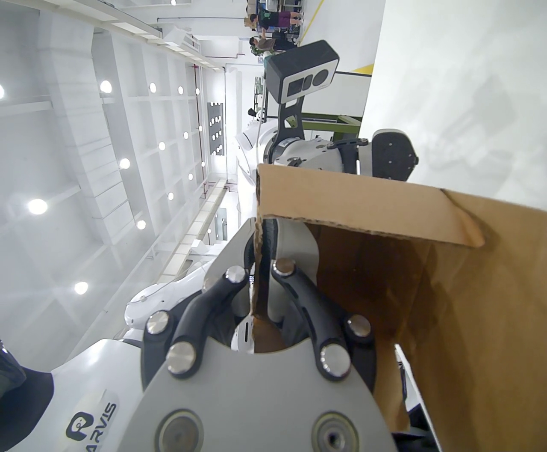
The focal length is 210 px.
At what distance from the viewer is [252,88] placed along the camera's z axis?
6.311 m

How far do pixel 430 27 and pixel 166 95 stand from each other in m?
7.038

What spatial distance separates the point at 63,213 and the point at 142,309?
4.657 metres

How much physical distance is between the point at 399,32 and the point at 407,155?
0.326m

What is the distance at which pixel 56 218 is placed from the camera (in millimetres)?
3437

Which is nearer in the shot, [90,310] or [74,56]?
[74,56]

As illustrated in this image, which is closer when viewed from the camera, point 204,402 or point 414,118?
point 204,402

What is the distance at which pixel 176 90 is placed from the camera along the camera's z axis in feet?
19.855

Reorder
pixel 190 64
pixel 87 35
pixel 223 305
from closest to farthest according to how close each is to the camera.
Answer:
1. pixel 223 305
2. pixel 87 35
3. pixel 190 64

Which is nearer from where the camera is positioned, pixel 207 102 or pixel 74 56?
pixel 74 56

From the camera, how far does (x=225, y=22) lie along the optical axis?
4.722 m

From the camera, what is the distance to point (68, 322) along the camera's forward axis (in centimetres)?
349.1

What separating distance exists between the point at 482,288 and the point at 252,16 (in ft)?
20.856

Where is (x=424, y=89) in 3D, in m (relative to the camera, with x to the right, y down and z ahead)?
(0.240, -0.191, 0.284)

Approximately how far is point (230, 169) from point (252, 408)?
7.345m

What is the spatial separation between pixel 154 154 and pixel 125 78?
1822 millimetres

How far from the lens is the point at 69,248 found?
3.685 meters

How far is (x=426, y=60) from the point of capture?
0.275m

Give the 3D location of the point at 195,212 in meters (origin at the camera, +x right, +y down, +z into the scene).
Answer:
(-2.482, -0.137, 7.133)

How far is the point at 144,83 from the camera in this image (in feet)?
15.938

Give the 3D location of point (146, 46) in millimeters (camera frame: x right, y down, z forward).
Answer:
(-2940, -4224, 4726)

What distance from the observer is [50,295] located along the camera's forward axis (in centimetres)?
328.4

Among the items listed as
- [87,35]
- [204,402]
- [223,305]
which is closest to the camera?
[204,402]
